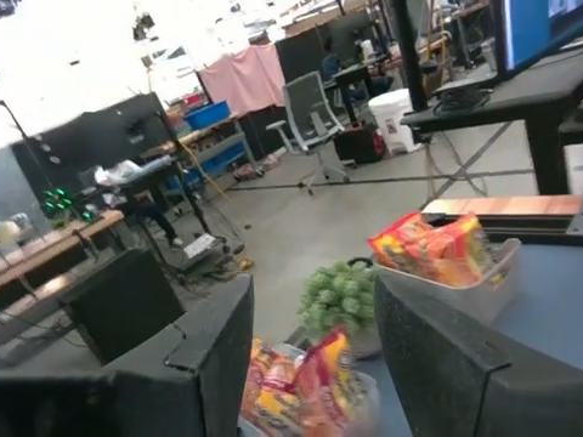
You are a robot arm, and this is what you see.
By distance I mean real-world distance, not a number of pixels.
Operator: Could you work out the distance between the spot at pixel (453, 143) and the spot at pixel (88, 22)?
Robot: About 13.4 feet
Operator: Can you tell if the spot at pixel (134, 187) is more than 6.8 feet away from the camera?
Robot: Yes
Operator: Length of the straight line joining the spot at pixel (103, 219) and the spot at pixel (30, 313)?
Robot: About 2.5 feet
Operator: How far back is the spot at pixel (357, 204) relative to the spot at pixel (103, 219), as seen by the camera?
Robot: About 2.3 feet
